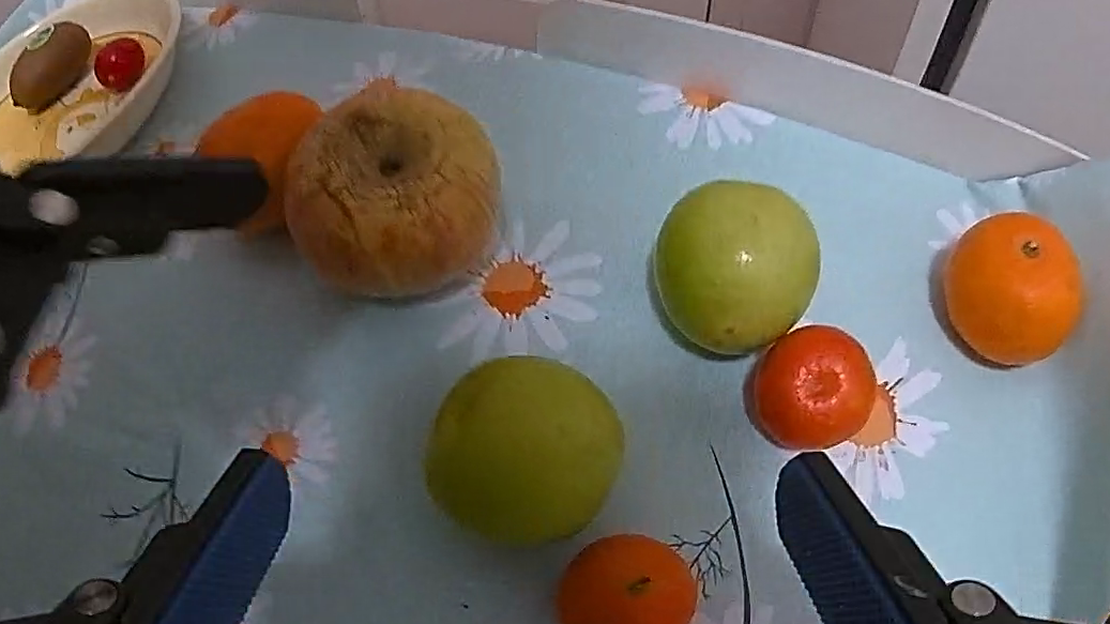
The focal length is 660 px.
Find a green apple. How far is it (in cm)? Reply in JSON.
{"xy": [523, 450], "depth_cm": 15.3}
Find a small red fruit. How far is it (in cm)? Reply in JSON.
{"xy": [120, 64], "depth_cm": 30.0}
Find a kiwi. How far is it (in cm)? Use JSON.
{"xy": [50, 64], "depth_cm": 30.0}
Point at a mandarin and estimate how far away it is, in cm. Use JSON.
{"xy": [625, 599], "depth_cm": 14.6}
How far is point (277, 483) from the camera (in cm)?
10.5
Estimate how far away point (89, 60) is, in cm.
33.8
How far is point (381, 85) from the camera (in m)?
0.302
